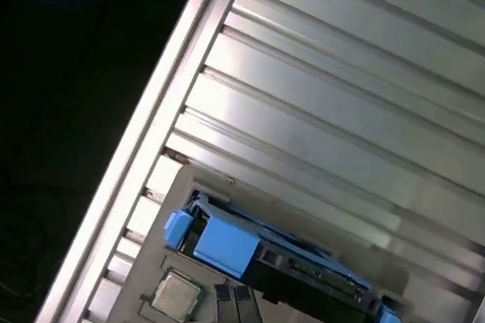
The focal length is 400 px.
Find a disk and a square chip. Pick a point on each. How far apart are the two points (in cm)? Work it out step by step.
Disk: pixel (289, 271), depth: about 19.4 cm
Square chip: pixel (178, 295), depth: about 32.7 cm
Offset across the image: about 8.7 cm
Depth offset = 32.7 - 19.4 = 13.3 cm
Straight-line distance = sqrt(offset across the image^2 + depth offset^2) = sqrt(8.7^2 + 13.3^2) = 15.9 cm
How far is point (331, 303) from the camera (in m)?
0.193
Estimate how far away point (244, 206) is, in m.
0.343
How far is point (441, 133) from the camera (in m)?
0.349
